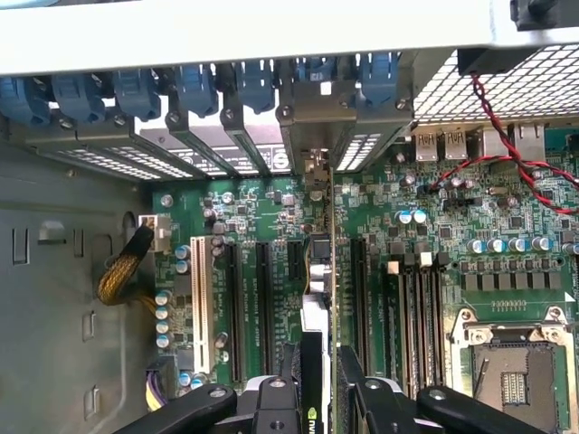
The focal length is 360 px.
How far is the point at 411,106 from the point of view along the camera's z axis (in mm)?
126

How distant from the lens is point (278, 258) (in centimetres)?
23.5

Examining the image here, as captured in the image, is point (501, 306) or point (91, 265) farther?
point (501, 306)

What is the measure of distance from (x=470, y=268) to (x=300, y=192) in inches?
4.75

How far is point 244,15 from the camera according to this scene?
0.281ft

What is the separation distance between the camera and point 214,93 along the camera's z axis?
0.400 feet

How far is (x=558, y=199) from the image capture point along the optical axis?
0.23 metres

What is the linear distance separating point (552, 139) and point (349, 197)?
0.433 feet

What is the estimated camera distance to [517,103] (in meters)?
0.17

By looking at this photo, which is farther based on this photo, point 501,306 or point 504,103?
point 501,306

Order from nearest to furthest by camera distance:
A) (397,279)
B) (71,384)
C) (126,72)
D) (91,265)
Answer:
1. (126,72)
2. (71,384)
3. (91,265)
4. (397,279)

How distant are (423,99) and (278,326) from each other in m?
0.16

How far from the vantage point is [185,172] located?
0.699 ft

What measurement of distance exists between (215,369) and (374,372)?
0.339 feet

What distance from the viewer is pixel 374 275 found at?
0.23m

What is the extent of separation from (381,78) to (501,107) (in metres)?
0.10

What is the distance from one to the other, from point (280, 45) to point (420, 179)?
0.17m

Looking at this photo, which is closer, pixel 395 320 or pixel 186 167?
pixel 186 167

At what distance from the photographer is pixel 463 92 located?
0.15 metres

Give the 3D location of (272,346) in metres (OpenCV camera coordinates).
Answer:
(-0.010, 0.082, 0.232)

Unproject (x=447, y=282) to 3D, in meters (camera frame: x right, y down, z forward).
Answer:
(0.102, 0.040, 0.229)

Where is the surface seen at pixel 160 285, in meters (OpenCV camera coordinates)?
(-0.085, 0.043, 0.236)

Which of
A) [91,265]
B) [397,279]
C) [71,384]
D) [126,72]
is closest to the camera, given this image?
[126,72]
